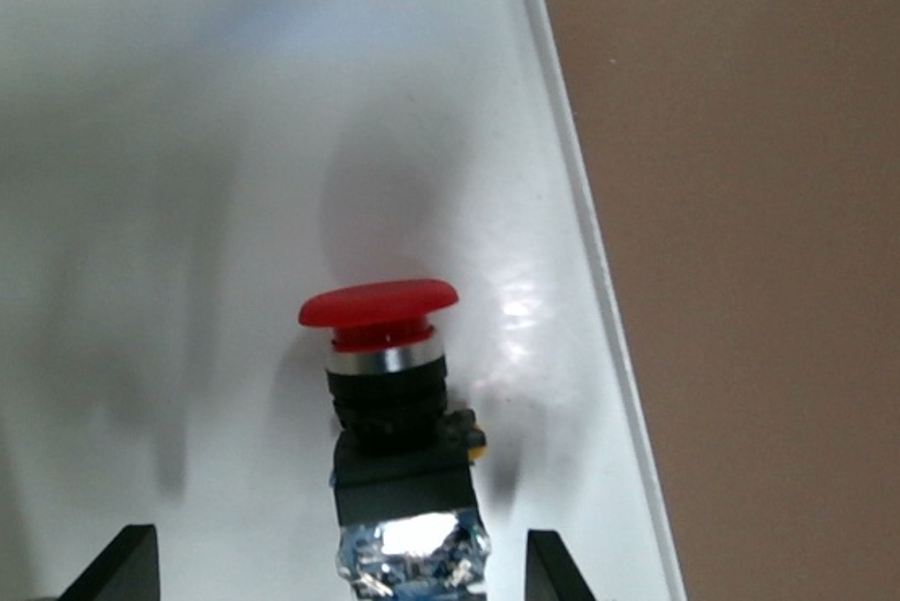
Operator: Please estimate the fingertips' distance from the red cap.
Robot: 6.4 cm
